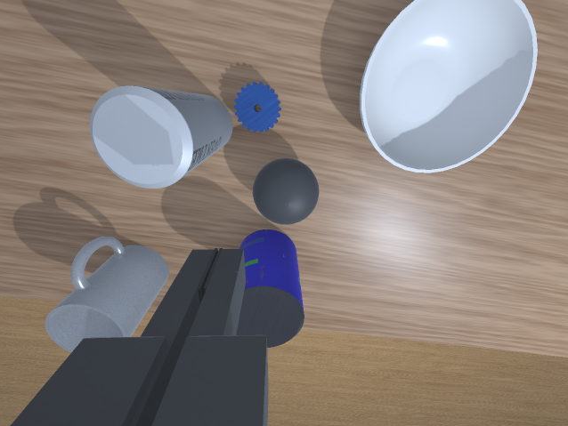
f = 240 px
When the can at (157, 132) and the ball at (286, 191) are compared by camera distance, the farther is the ball.
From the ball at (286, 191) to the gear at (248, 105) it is 87 mm.
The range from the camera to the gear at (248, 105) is 220 mm.
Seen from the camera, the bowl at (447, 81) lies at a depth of 233 mm.
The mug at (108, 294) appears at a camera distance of 232 mm.
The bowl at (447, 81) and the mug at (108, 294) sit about 386 mm from each other.
